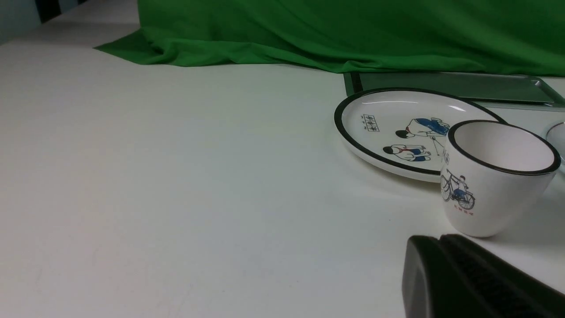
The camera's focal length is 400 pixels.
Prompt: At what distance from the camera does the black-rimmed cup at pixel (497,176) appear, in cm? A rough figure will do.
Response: Roughly 27 centimeters

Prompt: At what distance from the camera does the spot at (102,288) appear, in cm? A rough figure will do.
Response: Roughly 27 centimeters

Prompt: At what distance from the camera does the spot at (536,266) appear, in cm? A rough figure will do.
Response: Roughly 30 centimeters

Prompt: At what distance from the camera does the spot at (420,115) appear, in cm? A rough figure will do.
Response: Roughly 48 centimeters

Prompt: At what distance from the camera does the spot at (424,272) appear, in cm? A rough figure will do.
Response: Roughly 10 centimeters

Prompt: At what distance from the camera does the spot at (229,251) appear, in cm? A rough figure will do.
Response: Roughly 30 centimeters

